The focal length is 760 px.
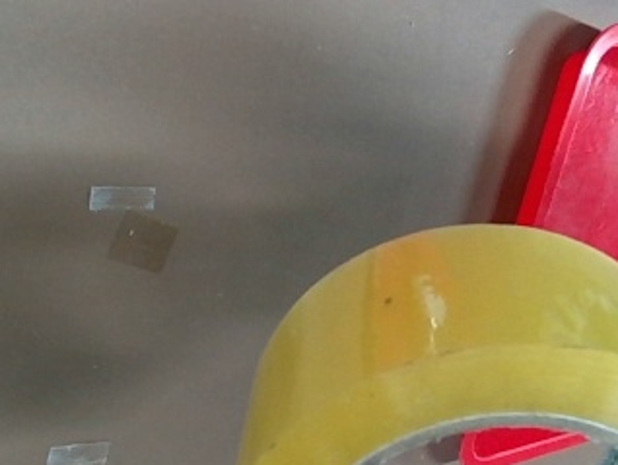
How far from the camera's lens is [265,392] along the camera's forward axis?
0.518 ft

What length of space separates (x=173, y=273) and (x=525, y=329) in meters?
0.266

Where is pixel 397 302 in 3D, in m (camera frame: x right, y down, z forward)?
(0.017, 0.014, 0.146)

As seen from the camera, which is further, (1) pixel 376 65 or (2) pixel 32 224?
(1) pixel 376 65

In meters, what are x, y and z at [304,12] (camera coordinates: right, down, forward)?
(-0.002, -0.106, 0.371)

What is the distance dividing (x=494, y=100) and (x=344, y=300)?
0.355 m

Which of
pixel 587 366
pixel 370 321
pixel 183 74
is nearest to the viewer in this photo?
pixel 587 366

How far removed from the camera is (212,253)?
382 mm

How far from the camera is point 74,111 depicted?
31.6cm

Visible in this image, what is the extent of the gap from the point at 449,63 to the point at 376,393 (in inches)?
13.70

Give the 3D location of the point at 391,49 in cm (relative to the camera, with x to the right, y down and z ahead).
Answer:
(4.5, -9.9, 41.3)

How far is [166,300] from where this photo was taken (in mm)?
374

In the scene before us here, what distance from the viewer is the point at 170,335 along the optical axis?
1.252 feet

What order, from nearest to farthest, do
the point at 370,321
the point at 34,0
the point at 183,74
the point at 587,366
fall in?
the point at 587,366 → the point at 370,321 → the point at 34,0 → the point at 183,74

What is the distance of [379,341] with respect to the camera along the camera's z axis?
13.6 cm

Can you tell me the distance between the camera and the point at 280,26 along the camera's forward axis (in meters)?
0.365

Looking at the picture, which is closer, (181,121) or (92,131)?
(92,131)

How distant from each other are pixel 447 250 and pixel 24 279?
22.6cm

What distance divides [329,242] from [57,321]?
15.9cm

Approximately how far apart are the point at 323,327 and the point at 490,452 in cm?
46.6

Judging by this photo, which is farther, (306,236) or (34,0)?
(306,236)

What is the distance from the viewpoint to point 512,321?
0.129 meters

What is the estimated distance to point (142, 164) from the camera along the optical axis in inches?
13.48
